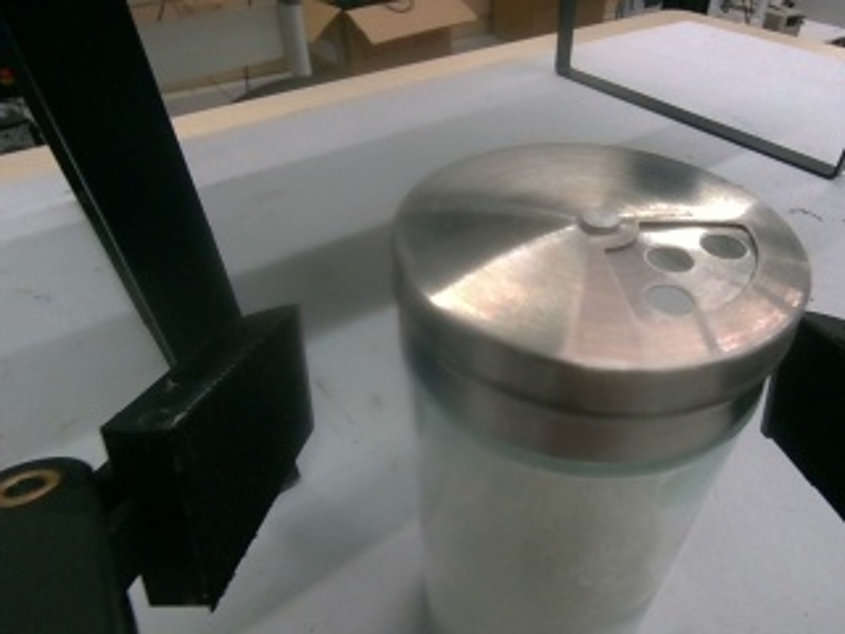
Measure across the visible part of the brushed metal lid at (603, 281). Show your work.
Real size ~ 4.3 cm
Opposite edges: (397, 281), (809, 281)
Apparent size = 809 - 397 = 412 px
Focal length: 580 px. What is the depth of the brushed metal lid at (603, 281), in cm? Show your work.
Distance from the camera = focal length * real size / apparent size = 580 * 4.3 / 412 = 6.1 cm
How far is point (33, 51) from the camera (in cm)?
7.5
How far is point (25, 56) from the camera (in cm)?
7.5
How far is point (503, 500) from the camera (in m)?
0.060
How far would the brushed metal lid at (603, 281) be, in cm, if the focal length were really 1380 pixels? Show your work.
Distance from the camera = focal length * real size / apparent size = 1380 * 4.3 / 412 = 14.4 cm
